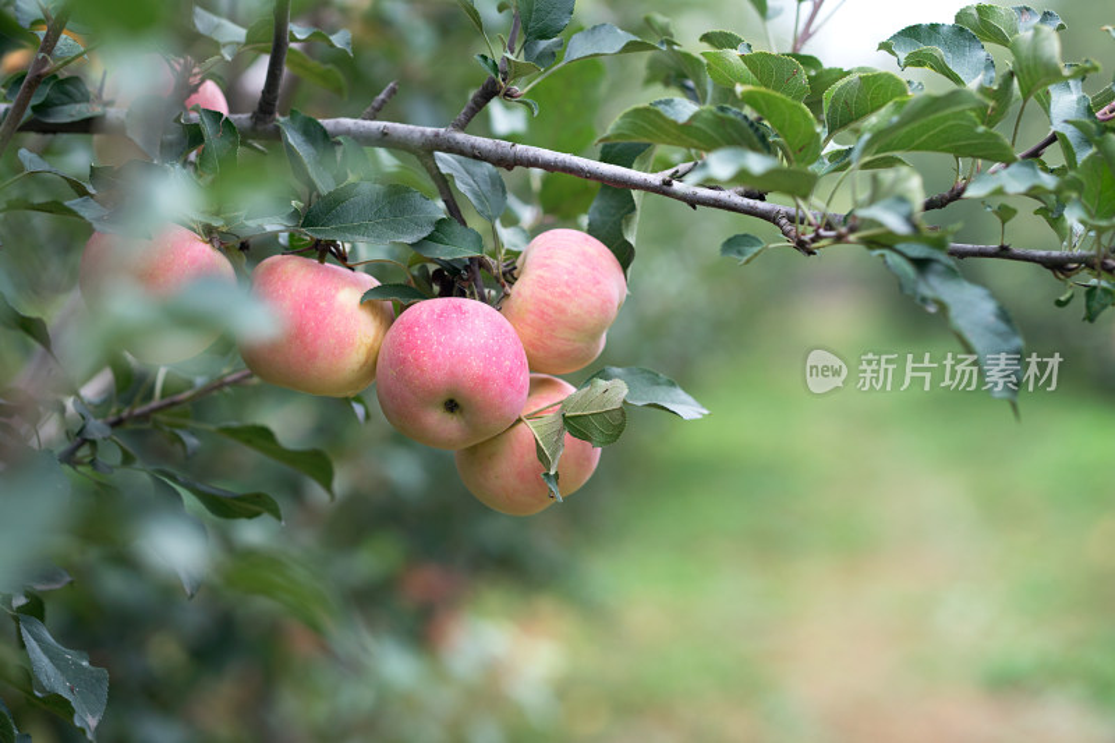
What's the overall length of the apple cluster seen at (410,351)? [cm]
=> about 25.1 cm
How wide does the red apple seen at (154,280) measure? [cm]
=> about 7.4 cm
